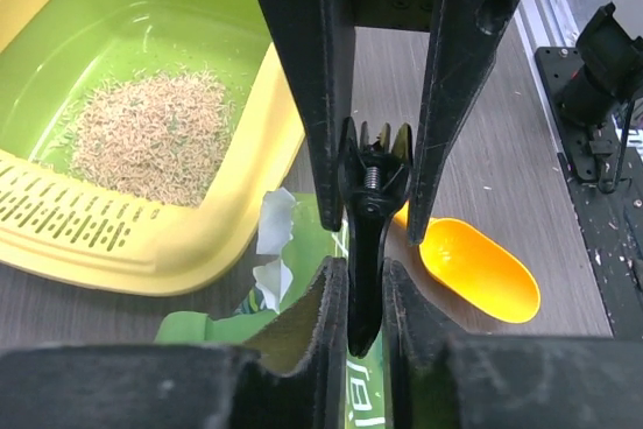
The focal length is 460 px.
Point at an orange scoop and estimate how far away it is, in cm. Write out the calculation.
Position in the image: (459, 255)
Edge pixels: (462, 296), (498, 244)
Apparent size = √((498 − 462)² + (296 − 244)²) = 63 px
Actual size ≈ 5.8 cm
Distance = focal length × actual size ÷ apparent size = 460 × 5.8 ÷ 63 = 42.3 cm
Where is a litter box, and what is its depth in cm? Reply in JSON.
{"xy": [99, 5], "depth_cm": 48.7}
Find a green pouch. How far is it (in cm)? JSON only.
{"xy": [311, 244], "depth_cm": 25.1}
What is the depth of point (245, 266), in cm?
43.2
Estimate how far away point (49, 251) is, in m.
0.32
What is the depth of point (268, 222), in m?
0.26
